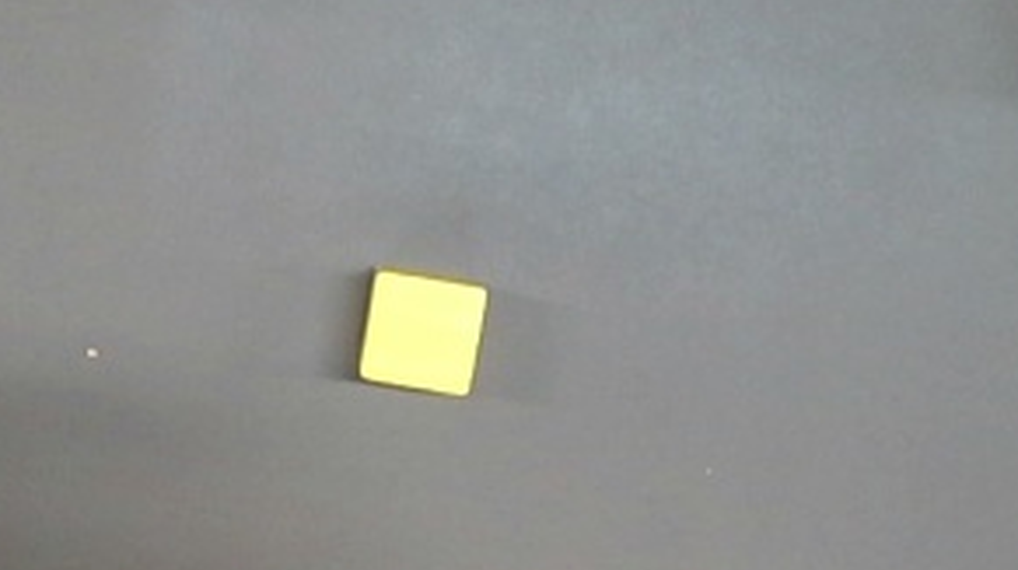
the yellow block - width: 4.8 centimetres
